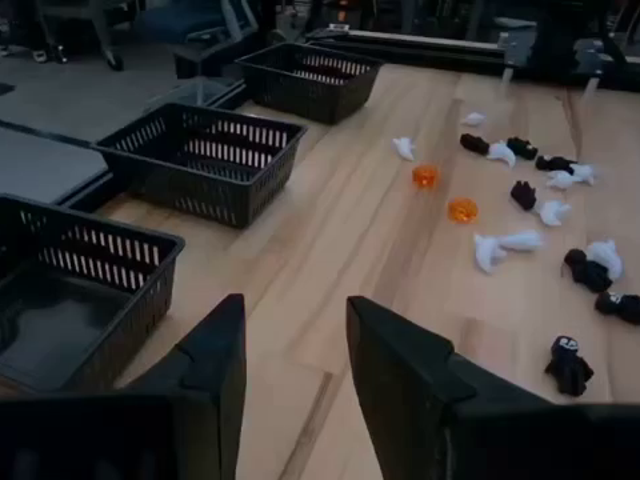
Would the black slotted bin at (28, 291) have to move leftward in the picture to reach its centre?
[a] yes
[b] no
b
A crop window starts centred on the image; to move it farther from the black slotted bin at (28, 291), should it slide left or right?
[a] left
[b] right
b
